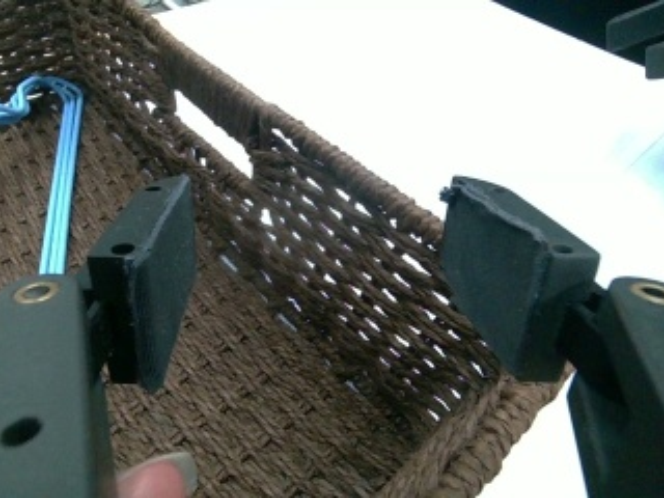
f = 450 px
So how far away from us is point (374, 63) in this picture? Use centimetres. 46.8 cm.
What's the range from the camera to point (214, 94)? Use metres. 0.214 m.
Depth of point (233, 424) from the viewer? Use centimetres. 21.2 cm.
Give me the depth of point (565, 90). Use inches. 19.2 in.
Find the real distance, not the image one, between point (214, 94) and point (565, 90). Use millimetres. 413 mm.
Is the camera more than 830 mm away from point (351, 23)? No.
